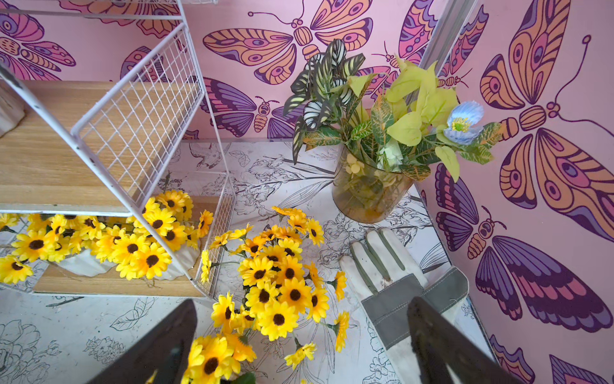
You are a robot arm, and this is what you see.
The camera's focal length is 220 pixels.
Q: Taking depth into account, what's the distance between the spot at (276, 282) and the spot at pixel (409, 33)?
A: 0.539 meters
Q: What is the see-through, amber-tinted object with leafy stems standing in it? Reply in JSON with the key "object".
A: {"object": "vase"}
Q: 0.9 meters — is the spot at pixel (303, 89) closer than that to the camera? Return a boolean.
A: true
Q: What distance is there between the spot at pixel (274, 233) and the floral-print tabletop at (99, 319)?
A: 0.320 meters
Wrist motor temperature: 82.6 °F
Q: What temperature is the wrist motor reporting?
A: 82.6 °F
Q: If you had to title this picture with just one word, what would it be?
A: Sunflowers
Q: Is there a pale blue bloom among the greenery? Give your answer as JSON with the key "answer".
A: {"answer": "yes"}
